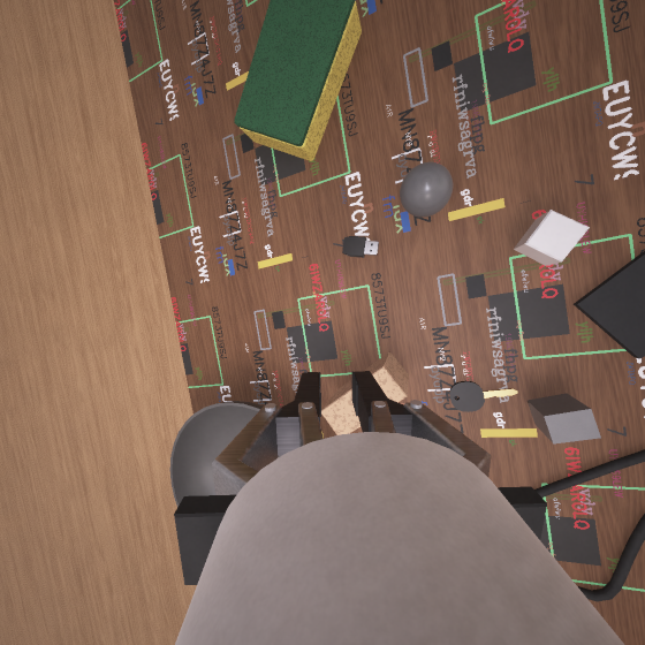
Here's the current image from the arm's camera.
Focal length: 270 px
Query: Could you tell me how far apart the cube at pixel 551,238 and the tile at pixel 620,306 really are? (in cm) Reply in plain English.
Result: The segment joining the cube at pixel 551,238 and the tile at pixel 620,306 has a length of 7.3 cm.
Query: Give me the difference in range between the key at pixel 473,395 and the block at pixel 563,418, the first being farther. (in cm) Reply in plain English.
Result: Depth-wise, the key at pixel 473,395 exceeds the block at pixel 563,418 by 4.3 cm.
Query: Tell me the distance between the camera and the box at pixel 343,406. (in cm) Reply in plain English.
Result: The box at pixel 343,406 appears at a camera distance of 21.5 cm.
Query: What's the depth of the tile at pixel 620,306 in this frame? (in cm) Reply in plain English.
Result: The tile at pixel 620,306 has a depth from the camera of 19.5 cm.
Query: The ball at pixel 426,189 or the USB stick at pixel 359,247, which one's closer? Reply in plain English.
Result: Comparing the USB stick at pixel 359,247 with the ball at pixel 426,189, the nearer to the camera is the ball.
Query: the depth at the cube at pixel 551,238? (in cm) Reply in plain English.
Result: Relative to the camera, the cube at pixel 551,238 sits at a depth of 18.8 cm.
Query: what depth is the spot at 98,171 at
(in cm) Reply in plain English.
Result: In camera coordinates, the spot at 98,171 has a depth of 135.7 cm.
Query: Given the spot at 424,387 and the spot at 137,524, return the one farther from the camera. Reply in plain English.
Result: As for the spot at 424,387 and the spot at 137,524, the farther away is the spot at 137,524.
